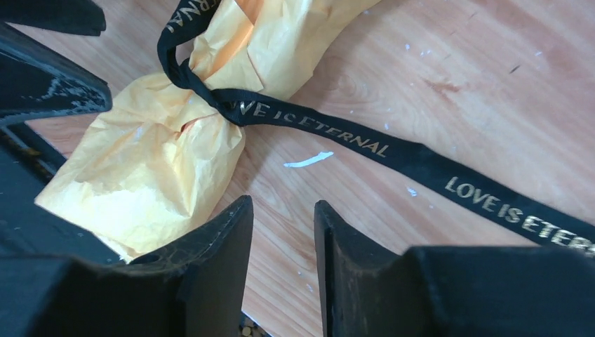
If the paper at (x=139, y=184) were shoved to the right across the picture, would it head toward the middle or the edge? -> the middle
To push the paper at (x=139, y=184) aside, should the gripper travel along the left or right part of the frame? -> left
